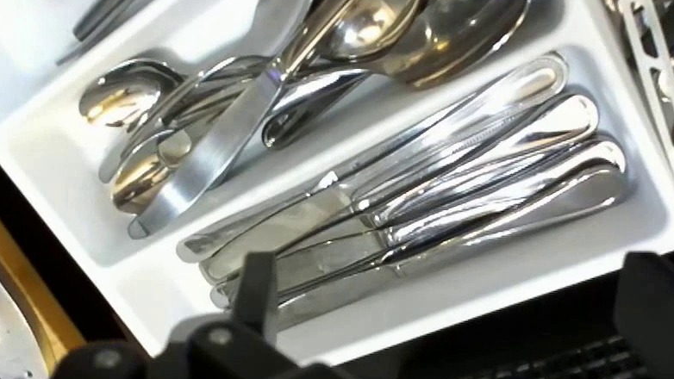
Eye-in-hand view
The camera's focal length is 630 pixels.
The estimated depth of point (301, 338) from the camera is 35.1 centimetres.
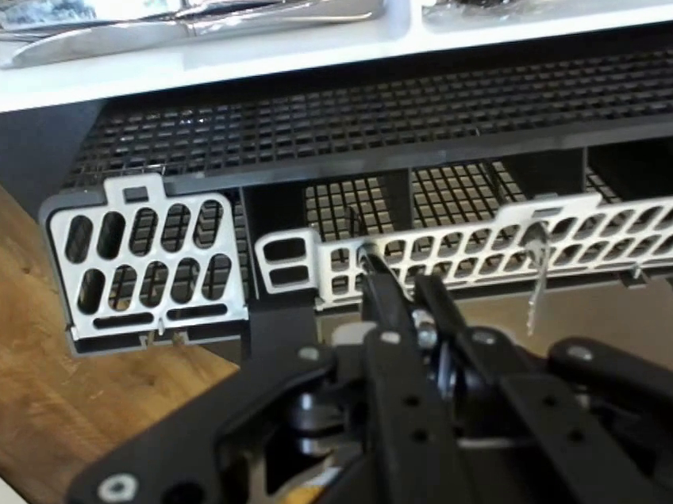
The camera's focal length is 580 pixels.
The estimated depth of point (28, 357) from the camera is 152.1 centimetres.
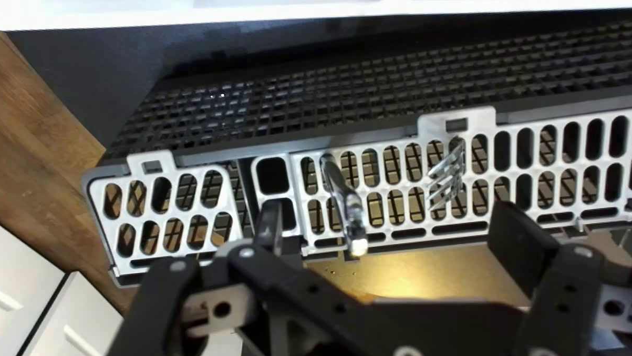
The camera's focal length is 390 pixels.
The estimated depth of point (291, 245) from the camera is 24.3 centimetres.
